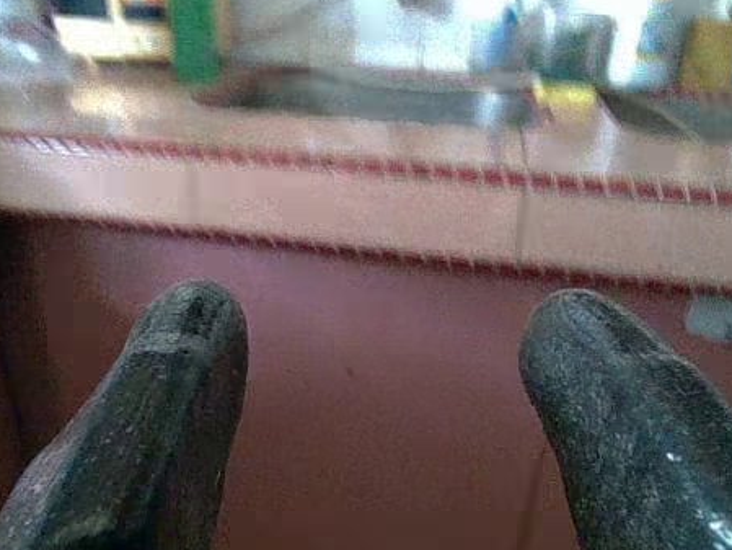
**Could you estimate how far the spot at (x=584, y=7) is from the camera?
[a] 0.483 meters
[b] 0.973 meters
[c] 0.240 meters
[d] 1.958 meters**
[b]

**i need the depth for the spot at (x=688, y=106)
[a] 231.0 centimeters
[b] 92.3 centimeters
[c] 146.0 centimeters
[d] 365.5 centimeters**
[b]

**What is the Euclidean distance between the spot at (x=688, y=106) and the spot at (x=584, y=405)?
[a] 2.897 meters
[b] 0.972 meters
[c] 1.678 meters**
[b]

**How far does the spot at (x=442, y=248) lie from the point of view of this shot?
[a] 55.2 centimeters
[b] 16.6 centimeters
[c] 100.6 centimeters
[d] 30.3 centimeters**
[a]

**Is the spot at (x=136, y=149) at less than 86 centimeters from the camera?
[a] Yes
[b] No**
[a]

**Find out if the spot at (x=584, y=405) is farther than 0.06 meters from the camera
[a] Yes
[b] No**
[a]

